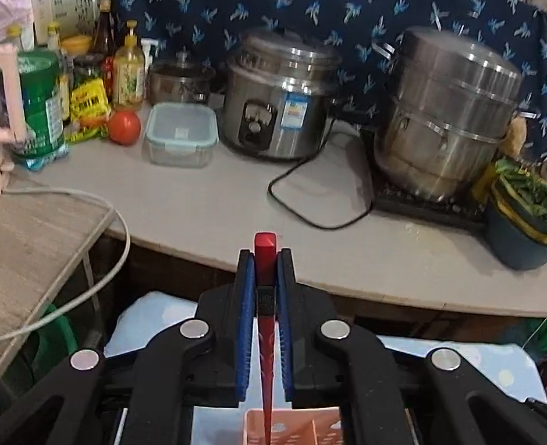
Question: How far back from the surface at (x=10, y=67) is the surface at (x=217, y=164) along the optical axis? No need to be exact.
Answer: ~37 centimetres

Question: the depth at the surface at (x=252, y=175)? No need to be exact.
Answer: ~74 centimetres

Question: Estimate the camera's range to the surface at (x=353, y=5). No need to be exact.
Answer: ~79 centimetres

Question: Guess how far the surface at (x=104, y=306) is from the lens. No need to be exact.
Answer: ~72 centimetres

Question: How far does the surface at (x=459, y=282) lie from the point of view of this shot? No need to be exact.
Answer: ~60 centimetres

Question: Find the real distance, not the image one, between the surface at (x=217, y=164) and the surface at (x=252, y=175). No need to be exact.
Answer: ~8 centimetres

